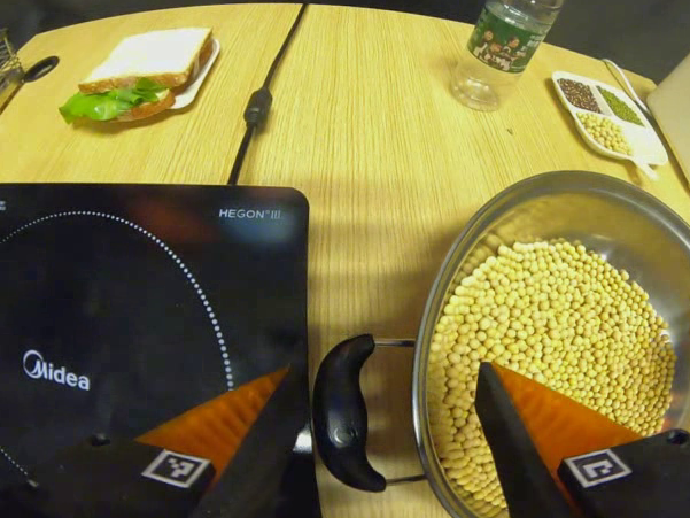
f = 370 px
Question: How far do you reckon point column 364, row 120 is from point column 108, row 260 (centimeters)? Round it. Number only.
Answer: 22

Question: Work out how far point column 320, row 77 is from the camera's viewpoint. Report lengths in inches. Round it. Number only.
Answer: 11

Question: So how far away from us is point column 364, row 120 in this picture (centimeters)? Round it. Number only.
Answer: 27

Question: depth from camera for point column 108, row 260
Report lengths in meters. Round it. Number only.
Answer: 0.15

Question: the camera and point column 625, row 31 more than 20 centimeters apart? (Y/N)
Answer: Y

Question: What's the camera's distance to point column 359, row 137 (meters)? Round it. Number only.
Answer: 0.26

